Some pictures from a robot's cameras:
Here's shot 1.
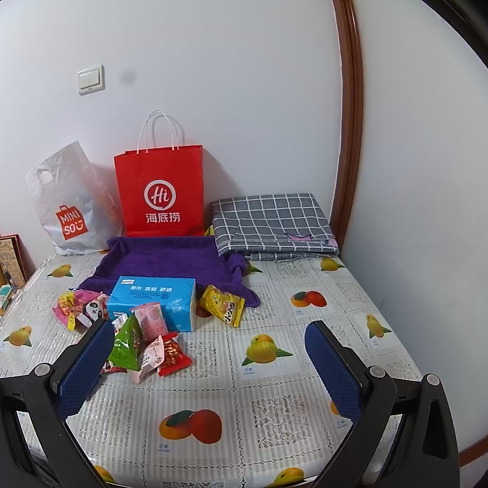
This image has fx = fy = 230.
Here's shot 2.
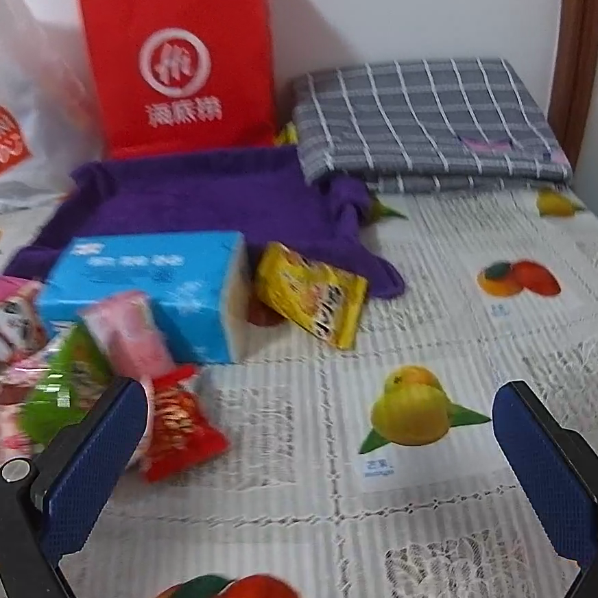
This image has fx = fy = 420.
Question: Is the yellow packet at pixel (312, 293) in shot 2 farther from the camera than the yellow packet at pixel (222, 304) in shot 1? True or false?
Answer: False

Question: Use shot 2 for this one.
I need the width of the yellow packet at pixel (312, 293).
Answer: 0.051 metres

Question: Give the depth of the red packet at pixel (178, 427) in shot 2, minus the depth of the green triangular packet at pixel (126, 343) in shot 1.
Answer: -0.078 metres

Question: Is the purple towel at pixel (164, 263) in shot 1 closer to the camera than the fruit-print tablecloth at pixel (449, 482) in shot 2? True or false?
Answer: False

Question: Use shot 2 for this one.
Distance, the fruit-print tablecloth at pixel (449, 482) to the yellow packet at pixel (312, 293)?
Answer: 0.158 metres

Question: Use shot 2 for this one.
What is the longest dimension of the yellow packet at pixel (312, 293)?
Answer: 0.085 metres

